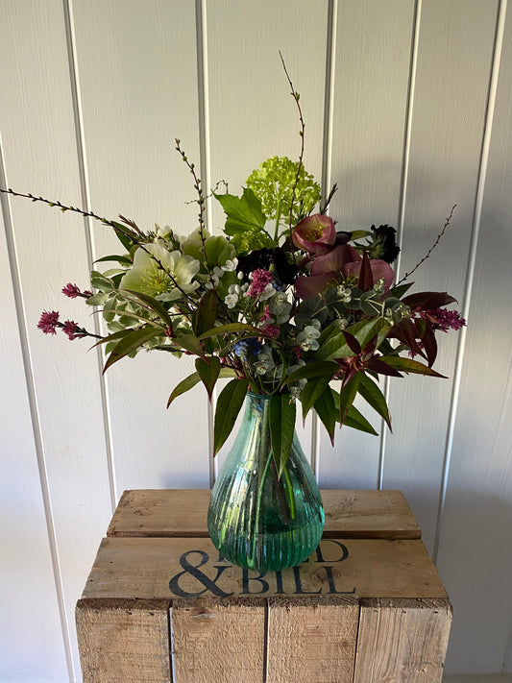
Planning a pinch grasp on the teal glass vase: how wide is it? Roughly is fine. Say it as you would aloud. Answer: Twelve centimetres
Length of the green leaf located at (281, 428)? Roughly is fine. Say it as you would aloud. Answer: Eight centimetres
Which would measure longer end to end, the teal glass vase or the maroon hellebore flower located at (338, 270)? Answer: The teal glass vase
Set the gripper width for the green leaf located at (281, 428): how wide is it? Roughly is fine. Say it as you would aloud. Answer: Two centimetres
